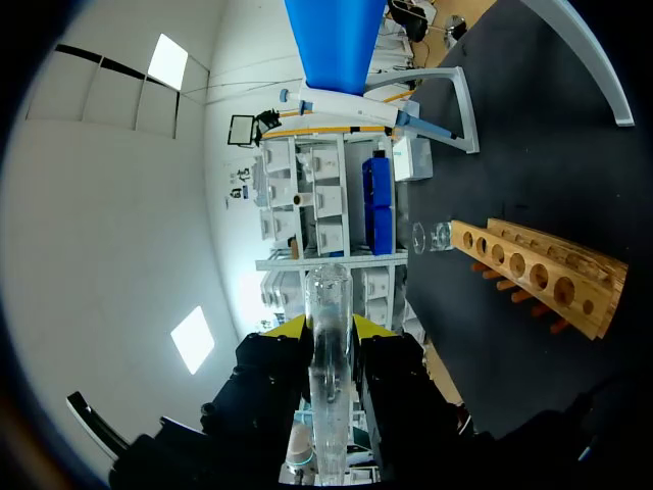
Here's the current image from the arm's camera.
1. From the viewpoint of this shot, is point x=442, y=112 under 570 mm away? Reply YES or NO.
YES
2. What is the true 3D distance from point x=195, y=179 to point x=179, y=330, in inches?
67.4 in
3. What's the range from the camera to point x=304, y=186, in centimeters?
196.2 cm
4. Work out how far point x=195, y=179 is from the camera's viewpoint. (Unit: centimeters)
214.1 cm
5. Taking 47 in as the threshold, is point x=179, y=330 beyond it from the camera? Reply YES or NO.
YES
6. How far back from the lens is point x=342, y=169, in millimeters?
1761 mm
